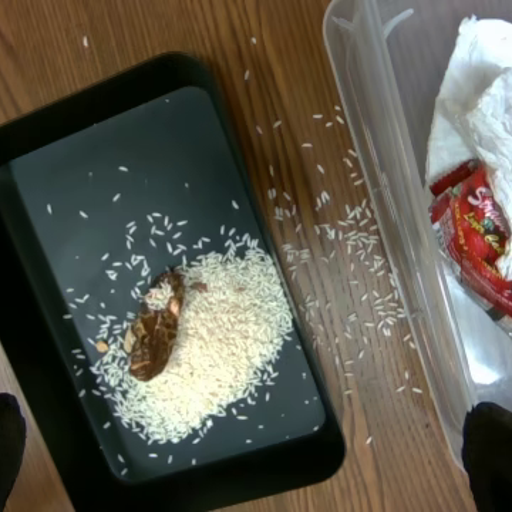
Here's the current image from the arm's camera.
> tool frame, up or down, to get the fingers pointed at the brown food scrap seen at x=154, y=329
Down
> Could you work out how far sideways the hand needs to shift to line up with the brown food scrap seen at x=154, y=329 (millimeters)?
Left by 59 mm
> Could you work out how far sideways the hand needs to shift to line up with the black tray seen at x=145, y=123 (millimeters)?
Left by 65 mm
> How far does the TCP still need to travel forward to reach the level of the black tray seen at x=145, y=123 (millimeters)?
233 mm
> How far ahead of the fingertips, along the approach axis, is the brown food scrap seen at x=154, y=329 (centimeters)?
17.3 cm
